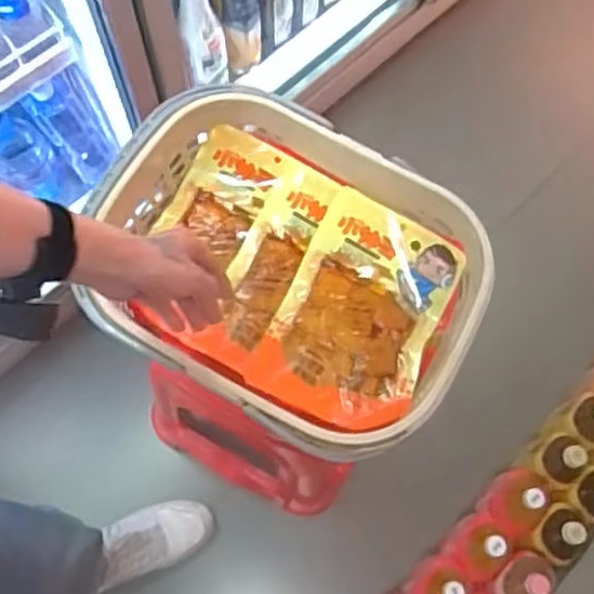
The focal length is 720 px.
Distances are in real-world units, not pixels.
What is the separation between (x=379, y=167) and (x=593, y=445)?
2.209 ft

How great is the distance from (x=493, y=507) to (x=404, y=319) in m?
0.534

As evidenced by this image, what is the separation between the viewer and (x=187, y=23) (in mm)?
1209

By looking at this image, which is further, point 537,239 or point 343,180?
point 537,239

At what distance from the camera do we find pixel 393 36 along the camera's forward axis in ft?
5.014

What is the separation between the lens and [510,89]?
1591 millimetres

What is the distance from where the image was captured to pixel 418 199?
0.786m

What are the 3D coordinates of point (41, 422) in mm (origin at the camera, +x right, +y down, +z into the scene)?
(-708, 347, 2040)

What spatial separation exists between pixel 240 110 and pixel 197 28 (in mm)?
514

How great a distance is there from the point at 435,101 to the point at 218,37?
0.576 m

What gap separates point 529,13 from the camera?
1.569 m

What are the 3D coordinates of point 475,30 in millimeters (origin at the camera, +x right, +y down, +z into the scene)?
(402, -600, 1578)

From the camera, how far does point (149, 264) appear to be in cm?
56.2

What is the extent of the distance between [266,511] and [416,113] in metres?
1.023

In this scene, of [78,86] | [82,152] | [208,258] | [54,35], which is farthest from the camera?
[82,152]

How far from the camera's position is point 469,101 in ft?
5.267

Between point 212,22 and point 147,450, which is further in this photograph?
point 147,450

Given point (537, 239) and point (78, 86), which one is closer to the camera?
point (78, 86)

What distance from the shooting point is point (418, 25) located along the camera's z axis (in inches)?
61.08

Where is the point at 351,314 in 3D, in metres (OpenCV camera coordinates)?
(0.059, 0.019, 0.787)

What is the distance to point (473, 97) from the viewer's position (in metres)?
1.602

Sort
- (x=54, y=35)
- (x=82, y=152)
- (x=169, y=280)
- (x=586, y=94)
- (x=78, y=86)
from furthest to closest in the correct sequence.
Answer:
(x=586, y=94), (x=82, y=152), (x=78, y=86), (x=54, y=35), (x=169, y=280)

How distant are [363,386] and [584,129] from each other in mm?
1092
